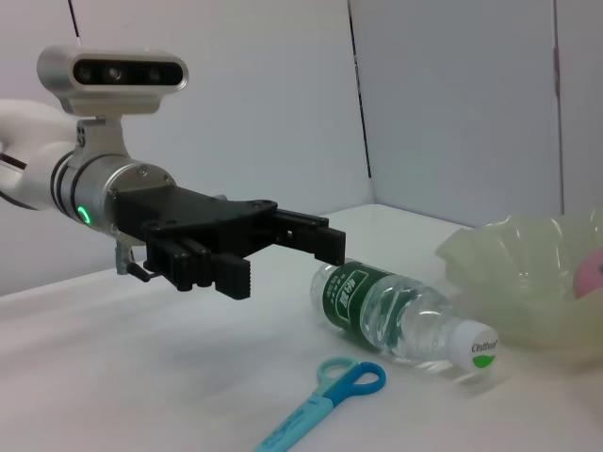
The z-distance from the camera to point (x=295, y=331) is 51.7 centimetres.
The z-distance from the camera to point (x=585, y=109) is 54.6 centimetres.
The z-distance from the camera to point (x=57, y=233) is 79.9 centimetres.
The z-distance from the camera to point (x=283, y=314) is 56.0 centimetres.
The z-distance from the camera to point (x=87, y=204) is 37.0 centimetres.
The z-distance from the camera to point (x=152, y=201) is 34.1 centimetres.
